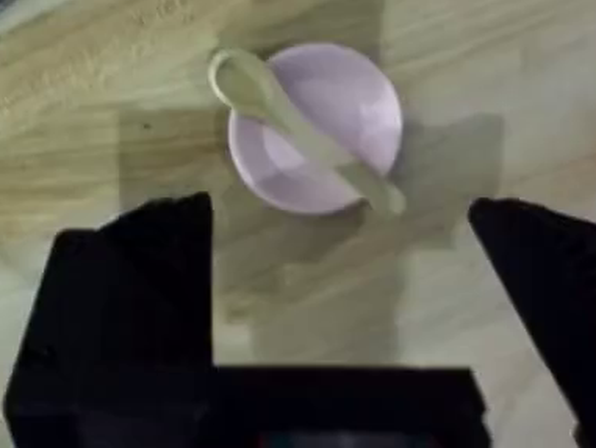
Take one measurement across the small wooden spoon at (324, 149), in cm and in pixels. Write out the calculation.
Physical size ≈ 11.3 cm
Endpoints: (213, 56), (400, 212)
Apparent size = √((400 − 213)² + (212 − 56)²) = 244 px
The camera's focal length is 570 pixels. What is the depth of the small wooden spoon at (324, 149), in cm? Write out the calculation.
Distance = focal length × physical size ÷ apparent size = 570 × 11.3 ÷ 244 = 26.4 cm
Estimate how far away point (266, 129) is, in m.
0.266
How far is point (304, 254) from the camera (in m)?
0.285
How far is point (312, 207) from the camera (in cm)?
27.1
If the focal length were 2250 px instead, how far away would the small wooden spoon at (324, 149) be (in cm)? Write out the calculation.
Distance = focal length × physical size ÷ apparent size = 2250 × 11.3 ÷ 244 = 104.2 cm
